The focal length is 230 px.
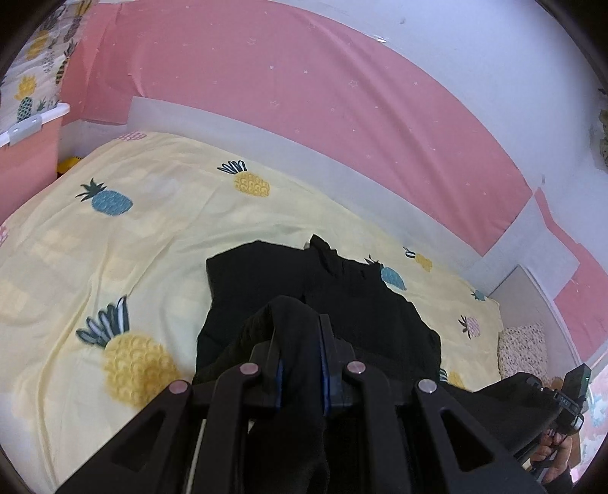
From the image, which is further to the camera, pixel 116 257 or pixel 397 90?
pixel 397 90

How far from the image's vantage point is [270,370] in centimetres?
7.8

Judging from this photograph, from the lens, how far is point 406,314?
0.50m

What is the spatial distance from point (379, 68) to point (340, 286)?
68.0cm

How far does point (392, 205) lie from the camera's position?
814 mm

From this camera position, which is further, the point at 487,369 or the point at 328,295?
the point at 487,369

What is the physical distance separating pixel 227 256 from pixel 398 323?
36.1 cm

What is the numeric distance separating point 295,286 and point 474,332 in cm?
84.6

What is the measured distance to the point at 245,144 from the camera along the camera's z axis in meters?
0.71

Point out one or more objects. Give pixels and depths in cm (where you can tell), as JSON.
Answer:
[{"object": "pineapple-print cover", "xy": [29, 111]}, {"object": "large black garment", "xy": [342, 296], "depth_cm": 45.8}, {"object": "patterned pillow", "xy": [521, 350]}, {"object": "pale yellow pineapple-print bed sheet", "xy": [114, 247], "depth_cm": 32.5}]

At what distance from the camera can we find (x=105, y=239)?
12.71 inches

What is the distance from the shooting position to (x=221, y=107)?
62.4cm

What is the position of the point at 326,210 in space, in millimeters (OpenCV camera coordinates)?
(86, -164, 762)

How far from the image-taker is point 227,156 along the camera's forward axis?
2.281ft

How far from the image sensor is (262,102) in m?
0.62

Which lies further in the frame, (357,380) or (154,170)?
(154,170)

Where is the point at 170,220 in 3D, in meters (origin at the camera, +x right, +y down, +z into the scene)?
(-0.281, -0.086, 0.445)

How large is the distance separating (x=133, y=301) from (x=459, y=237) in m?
1.15
